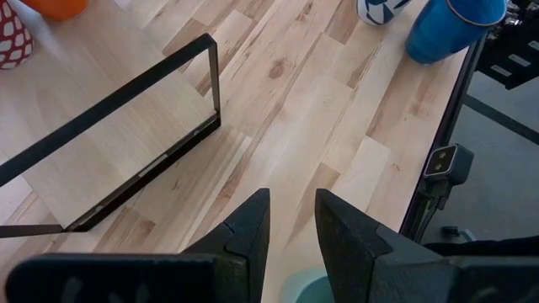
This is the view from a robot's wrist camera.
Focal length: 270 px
Where should a text box go to avoid covering the blue mug near (453, 22), left or right?
Left.
Would it be wrong to say the gripper is to the right of the blue mug near (453, 22) in the wrist camera image?
Yes.
As a diptych made by cutting this image in two, which panel shows the red-patterned mug near (15, 39), left or right?
Left.
